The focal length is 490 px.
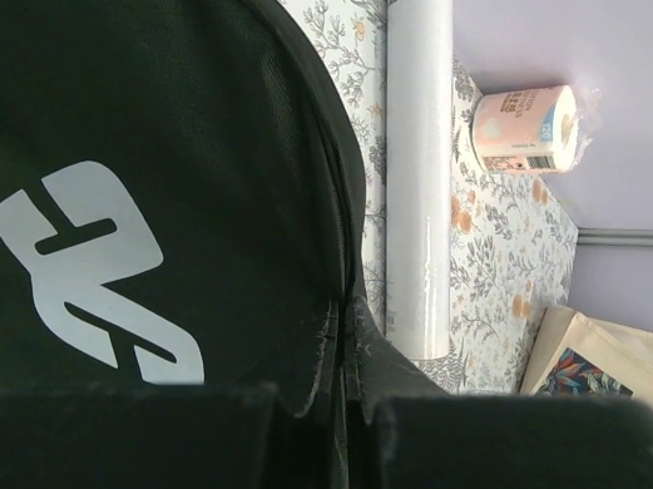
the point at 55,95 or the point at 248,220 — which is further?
the point at 55,95

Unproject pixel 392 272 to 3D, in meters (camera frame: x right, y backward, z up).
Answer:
(0.067, -0.490, -0.028)

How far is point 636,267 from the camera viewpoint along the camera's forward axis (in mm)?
957

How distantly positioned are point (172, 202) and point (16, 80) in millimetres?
79

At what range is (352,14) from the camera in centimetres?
46.2

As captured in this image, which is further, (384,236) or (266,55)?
(384,236)

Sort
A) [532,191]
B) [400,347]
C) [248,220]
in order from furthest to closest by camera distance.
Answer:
[532,191]
[400,347]
[248,220]

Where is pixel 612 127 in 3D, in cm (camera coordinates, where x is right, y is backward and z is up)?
(40.0, -66.1, 16.4)

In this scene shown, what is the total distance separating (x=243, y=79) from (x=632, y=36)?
1.739ft

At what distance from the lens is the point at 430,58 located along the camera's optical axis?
1.505 ft

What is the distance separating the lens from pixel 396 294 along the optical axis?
1.596 feet

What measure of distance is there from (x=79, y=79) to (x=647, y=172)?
0.819 m

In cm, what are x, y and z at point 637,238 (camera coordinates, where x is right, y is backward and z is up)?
(63.1, -95.9, 1.1)

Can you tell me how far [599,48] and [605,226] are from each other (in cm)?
55.3

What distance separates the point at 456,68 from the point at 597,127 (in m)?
0.233

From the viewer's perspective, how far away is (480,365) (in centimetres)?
68.7

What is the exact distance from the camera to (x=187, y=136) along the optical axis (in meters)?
0.170

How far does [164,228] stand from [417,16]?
1.210 feet

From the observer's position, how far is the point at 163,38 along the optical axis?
0.524 ft

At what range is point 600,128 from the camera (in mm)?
672

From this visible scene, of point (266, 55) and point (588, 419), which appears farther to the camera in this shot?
point (266, 55)

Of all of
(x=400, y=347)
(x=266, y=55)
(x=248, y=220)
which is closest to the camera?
(x=266, y=55)

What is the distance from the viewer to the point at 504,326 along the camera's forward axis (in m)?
0.740
